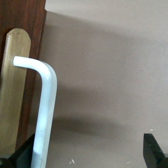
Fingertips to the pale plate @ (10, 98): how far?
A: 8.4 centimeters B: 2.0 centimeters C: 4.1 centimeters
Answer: A
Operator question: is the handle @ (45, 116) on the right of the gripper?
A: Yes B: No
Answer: B
